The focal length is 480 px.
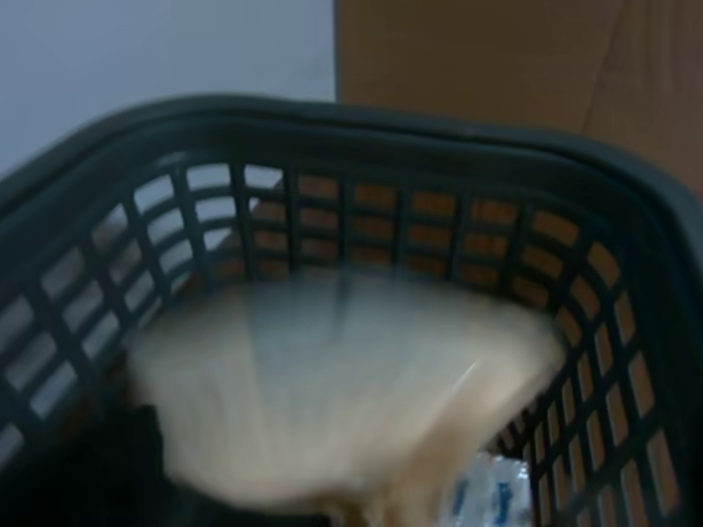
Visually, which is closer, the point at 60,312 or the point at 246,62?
the point at 60,312

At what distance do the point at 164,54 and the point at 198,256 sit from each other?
0.266 meters

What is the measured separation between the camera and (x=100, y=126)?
0.265 m

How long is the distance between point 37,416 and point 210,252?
0.141 m

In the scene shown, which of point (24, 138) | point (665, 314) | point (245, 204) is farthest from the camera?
point (24, 138)

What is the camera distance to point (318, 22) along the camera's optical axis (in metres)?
0.775

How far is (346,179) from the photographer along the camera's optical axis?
28.5 centimetres

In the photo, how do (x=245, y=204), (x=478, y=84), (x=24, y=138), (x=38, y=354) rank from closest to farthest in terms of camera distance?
(x=38, y=354), (x=245, y=204), (x=24, y=138), (x=478, y=84)

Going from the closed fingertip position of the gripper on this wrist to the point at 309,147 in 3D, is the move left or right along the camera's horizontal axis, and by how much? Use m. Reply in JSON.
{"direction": "left", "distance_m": 0.025}

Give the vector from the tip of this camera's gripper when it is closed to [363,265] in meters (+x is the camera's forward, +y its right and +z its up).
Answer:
(0.226, 0.007, 0.032)

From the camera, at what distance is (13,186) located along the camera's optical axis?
21.8 centimetres

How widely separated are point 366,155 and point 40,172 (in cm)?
16.5

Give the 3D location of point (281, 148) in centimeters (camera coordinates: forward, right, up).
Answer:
(28.3, -4.1, 6.8)

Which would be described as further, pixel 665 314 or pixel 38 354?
pixel 38 354

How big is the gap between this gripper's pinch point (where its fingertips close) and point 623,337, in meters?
0.177

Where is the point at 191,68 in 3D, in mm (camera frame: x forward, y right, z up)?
(518, -174, 213)

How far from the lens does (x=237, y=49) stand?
1.924 feet

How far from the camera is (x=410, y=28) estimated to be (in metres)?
0.732

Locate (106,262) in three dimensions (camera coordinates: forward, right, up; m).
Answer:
(0.262, -0.134, 0.000)

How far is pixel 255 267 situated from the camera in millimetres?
340

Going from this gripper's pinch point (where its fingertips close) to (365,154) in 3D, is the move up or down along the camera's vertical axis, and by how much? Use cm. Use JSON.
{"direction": "up", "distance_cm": 9.6}

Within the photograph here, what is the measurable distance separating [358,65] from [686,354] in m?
0.742

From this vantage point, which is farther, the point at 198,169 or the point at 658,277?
the point at 198,169

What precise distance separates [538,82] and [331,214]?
1.829 ft

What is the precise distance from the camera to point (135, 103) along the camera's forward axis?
45.5cm

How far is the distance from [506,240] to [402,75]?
58.2 cm

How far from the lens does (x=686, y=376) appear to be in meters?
0.162
